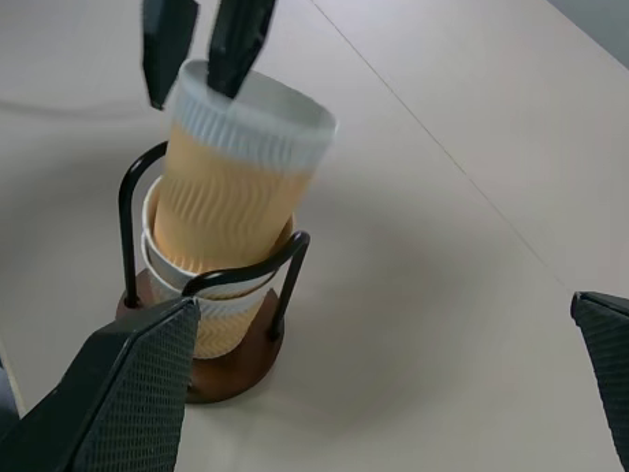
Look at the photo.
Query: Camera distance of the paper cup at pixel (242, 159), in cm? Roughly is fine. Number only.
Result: 21
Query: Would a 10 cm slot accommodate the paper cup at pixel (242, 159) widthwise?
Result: Yes.
